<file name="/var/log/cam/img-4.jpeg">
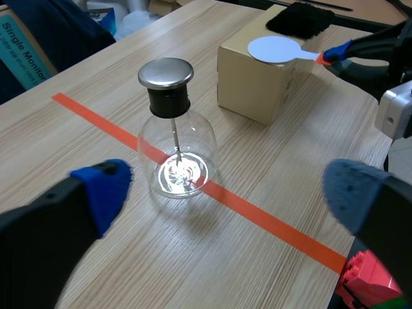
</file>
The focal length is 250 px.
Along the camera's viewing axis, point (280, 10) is 40.0 cm out.
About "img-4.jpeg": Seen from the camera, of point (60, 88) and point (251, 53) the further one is point (60, 88).
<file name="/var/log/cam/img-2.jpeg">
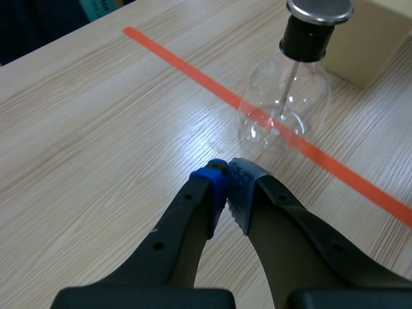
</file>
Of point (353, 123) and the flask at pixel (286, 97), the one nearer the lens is the flask at pixel (286, 97).
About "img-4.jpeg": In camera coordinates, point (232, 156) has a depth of 35.6 cm.
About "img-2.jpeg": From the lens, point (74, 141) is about 31.5 cm away.
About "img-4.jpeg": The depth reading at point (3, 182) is 34.6 cm.
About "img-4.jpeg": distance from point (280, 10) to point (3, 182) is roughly 48.5 cm
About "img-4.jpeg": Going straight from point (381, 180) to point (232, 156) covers 27.5 cm.
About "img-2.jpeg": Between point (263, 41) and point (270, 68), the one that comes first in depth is point (270, 68).
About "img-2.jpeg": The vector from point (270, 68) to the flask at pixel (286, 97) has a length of 3.1 cm.
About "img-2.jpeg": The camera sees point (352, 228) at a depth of 25.4 cm.
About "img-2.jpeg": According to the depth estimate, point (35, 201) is 27.5 cm from the camera.
